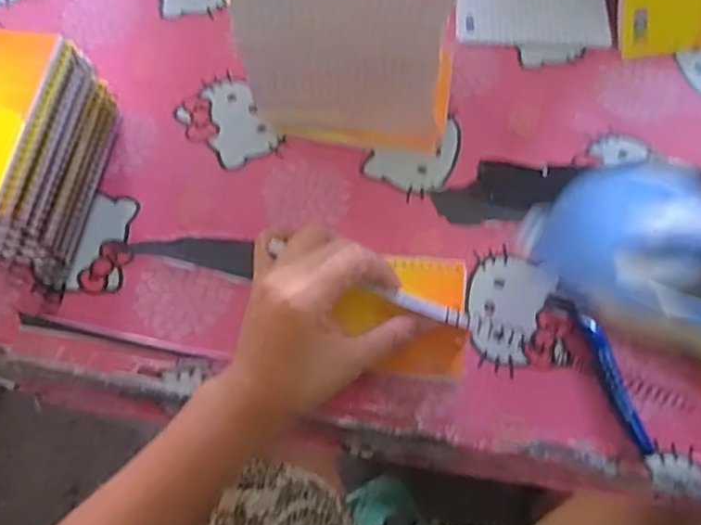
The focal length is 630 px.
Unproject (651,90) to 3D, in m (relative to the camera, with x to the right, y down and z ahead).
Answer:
(0.251, -0.145, 0.503)

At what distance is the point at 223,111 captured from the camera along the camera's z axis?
510 mm

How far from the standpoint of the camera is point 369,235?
0.47 metres

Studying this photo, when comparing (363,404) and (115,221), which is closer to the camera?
(363,404)

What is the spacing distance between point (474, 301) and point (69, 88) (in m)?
0.32

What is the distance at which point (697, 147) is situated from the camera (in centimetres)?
48.7

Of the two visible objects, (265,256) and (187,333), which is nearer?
(265,256)

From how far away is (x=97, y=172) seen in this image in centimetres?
48.2

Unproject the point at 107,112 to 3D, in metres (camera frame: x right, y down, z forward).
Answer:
(-0.185, -0.117, 0.478)

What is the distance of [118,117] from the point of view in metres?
0.50

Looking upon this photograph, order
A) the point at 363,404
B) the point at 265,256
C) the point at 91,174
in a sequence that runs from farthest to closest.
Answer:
the point at 91,174
the point at 363,404
the point at 265,256

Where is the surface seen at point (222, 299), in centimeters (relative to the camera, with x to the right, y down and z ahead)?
(-9.0, 2.3, 45.5)

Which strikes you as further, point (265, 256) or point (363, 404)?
point (363, 404)

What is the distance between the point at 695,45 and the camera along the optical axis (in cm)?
52.2

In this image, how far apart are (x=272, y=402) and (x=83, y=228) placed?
225mm

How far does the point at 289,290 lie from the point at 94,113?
9.38 inches

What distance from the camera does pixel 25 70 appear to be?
40.3cm

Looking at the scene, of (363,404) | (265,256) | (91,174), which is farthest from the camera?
(91,174)

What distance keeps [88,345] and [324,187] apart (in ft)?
0.66

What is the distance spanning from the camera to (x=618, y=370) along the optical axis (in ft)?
1.37

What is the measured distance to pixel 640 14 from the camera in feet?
1.63

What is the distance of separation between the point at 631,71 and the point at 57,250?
1.541 ft

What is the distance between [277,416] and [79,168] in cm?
24.1
